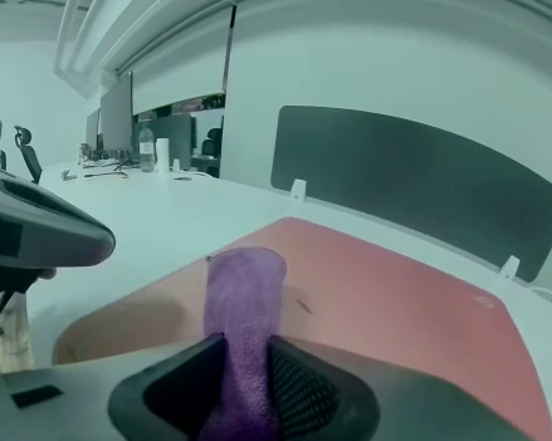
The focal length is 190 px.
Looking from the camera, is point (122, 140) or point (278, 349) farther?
point (122, 140)

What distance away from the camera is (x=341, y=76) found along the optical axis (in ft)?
2.062

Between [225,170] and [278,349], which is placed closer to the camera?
[278,349]

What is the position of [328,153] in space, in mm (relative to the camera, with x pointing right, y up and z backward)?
(133, 167, -467)

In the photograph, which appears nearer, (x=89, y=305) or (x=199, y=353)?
(x=199, y=353)

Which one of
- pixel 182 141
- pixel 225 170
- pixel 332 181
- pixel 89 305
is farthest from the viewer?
pixel 225 170

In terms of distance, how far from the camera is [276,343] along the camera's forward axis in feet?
0.294

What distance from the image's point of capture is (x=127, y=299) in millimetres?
126

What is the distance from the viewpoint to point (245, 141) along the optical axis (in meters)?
0.898

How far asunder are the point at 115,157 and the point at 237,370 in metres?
1.596

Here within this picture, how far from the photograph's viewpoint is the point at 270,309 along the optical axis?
0.362 feet

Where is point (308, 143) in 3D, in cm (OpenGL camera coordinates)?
(8.7, 19.9, -48.5)

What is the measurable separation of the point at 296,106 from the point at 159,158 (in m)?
0.599

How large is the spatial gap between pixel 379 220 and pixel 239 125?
774 millimetres

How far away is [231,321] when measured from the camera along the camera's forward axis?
0.102m

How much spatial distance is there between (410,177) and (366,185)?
102 millimetres

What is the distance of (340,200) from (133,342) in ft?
1.609

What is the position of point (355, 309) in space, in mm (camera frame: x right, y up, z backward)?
(80, -86, -172)

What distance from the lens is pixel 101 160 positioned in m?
1.068

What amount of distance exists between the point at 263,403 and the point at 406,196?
1.562ft

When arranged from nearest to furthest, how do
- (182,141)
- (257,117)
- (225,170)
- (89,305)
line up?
(89,305) → (182,141) → (257,117) → (225,170)

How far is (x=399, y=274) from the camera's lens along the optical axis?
0.803 ft

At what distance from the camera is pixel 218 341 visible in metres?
0.088
